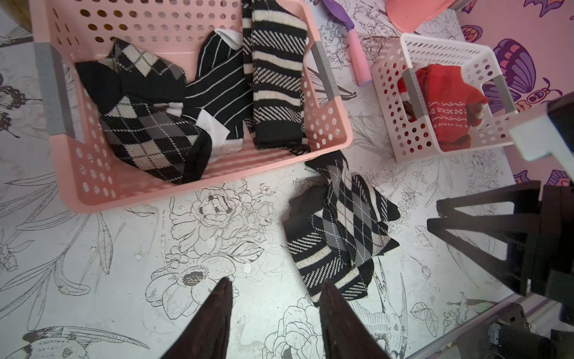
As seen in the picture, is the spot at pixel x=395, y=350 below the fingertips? yes
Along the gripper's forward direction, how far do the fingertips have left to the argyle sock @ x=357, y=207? approximately 19.4 centimetres
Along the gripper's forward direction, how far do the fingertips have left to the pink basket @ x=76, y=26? approximately 20.0 centimetres
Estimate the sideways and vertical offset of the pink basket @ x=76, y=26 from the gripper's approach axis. 21.7 centimetres left, 12.5 centimetres up
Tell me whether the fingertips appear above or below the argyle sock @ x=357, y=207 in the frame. below
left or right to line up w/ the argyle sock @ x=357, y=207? right
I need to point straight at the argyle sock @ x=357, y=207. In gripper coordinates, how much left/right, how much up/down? 12.4 centimetres right, 9.3 centimetres down
